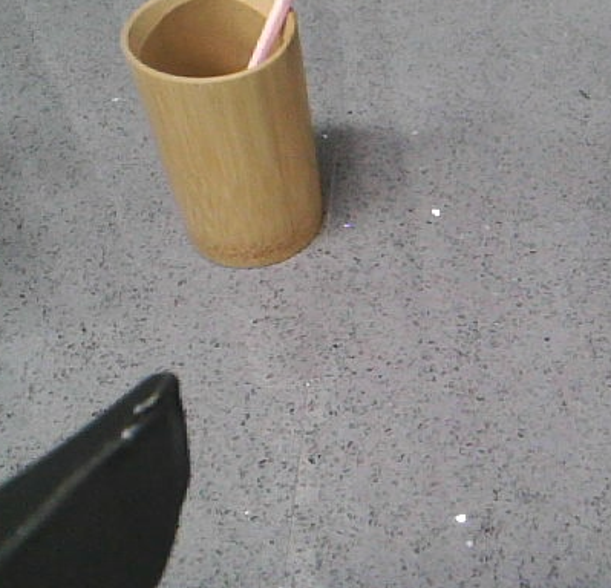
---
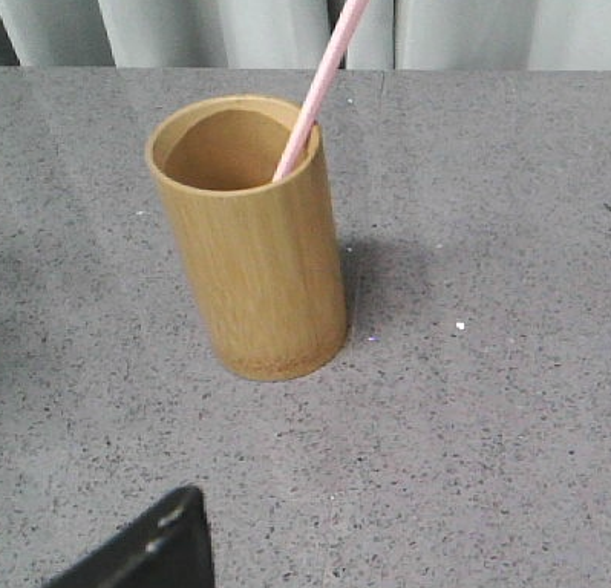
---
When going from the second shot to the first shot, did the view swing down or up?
down
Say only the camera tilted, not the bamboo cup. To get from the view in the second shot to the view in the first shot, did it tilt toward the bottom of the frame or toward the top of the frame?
toward the bottom of the frame
